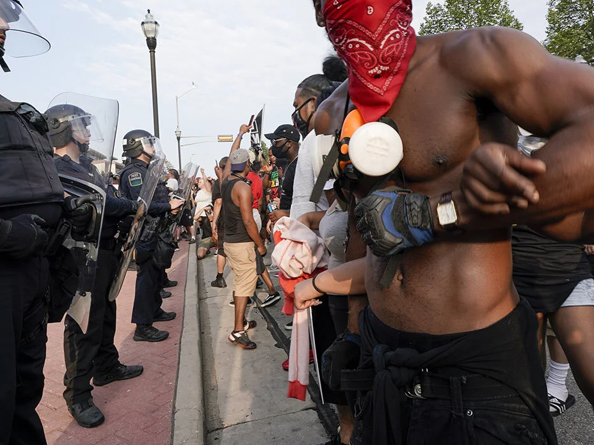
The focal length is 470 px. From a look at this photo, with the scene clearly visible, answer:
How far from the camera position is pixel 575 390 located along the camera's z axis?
3.71 metres

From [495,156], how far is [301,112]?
9.81ft

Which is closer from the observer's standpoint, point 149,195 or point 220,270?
point 149,195

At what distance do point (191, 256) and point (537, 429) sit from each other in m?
11.2

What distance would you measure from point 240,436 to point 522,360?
2.56m

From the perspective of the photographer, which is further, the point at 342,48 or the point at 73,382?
the point at 73,382

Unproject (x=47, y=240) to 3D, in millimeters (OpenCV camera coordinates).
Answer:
(-1158, 81, 2173)

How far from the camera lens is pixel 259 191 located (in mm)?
8053

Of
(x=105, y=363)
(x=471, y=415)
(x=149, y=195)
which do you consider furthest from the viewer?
(x=105, y=363)

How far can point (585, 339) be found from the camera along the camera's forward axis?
2538 millimetres

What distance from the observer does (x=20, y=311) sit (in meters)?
2.14

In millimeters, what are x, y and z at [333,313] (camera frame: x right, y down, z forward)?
(201, 508, 2724)

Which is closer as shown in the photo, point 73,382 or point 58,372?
point 73,382

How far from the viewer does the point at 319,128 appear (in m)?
2.06

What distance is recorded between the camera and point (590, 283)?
270 cm

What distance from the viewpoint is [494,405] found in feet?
4.56

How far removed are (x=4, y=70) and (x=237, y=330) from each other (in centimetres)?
356

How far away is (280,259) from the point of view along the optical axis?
9.51 feet

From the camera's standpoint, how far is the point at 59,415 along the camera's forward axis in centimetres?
376

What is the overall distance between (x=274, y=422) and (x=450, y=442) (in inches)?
96.8

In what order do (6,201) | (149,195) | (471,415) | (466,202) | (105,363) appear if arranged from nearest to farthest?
(466,202)
(471,415)
(6,201)
(149,195)
(105,363)

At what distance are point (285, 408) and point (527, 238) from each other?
2248 millimetres

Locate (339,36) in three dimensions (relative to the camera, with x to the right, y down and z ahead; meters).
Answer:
(0.15, -0.64, 1.59)
